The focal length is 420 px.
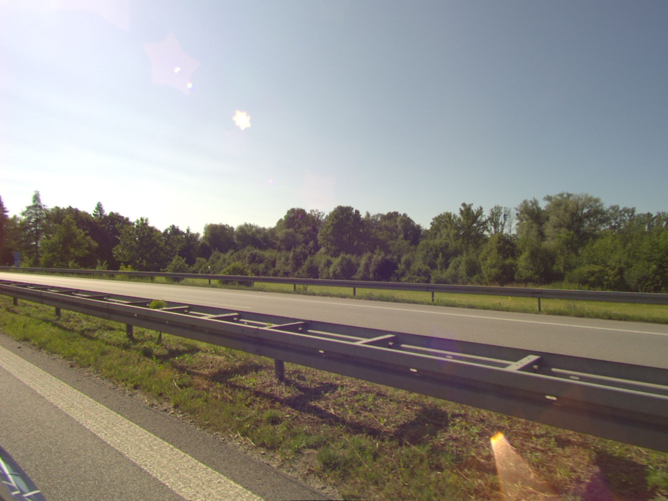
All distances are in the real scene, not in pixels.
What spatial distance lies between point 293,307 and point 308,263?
55.2 metres

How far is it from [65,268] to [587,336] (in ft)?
196

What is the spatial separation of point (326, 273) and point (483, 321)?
174 feet

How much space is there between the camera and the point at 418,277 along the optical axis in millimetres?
51983

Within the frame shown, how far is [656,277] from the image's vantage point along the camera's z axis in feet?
109

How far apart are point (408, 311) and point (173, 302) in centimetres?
863

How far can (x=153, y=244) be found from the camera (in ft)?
133

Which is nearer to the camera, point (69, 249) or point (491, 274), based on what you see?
point (491, 274)

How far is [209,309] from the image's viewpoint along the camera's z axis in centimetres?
1287

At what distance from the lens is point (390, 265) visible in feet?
182

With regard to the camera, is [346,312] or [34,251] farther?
[34,251]

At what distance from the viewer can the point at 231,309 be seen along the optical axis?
12.9 m

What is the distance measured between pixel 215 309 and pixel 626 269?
36825 mm

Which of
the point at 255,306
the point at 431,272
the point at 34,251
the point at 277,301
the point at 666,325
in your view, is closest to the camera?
the point at 666,325

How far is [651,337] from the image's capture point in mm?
8791

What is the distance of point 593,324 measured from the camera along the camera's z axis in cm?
1092

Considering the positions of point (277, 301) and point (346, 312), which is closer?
point (346, 312)

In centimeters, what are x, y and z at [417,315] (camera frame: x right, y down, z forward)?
(246, 187, 1226)

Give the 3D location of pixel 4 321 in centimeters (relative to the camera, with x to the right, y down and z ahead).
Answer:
(-745, 156, 931)

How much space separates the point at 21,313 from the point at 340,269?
166ft

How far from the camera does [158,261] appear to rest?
43650 mm

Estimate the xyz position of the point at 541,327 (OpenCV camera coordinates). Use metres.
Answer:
(4.88, 1.76, 9.86)

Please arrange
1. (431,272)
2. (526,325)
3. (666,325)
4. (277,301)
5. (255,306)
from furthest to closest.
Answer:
(431,272) → (277,301) → (255,306) → (666,325) → (526,325)
